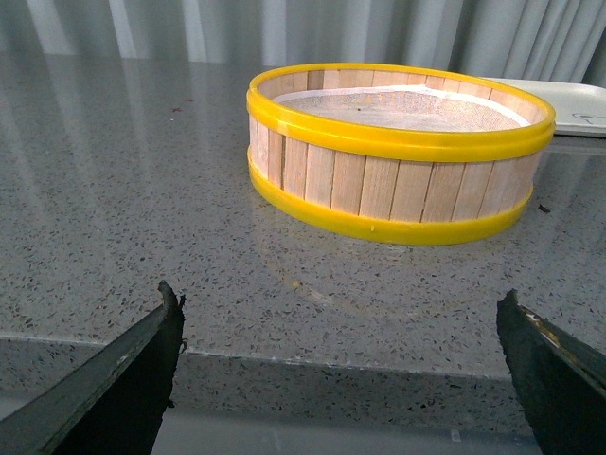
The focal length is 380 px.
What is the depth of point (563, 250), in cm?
22.9
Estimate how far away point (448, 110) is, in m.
0.360
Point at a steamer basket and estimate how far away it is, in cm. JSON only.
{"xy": [371, 182], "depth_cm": 20.9}
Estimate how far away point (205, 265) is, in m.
0.202
